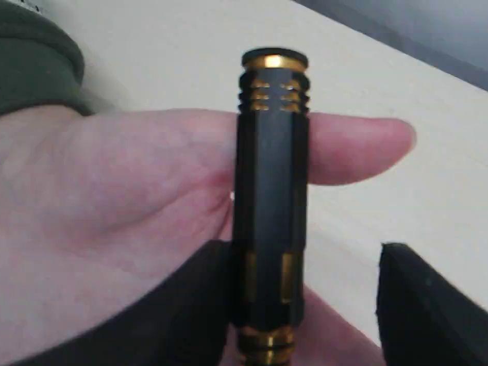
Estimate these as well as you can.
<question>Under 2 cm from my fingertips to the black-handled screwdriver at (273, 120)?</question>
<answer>no</answer>
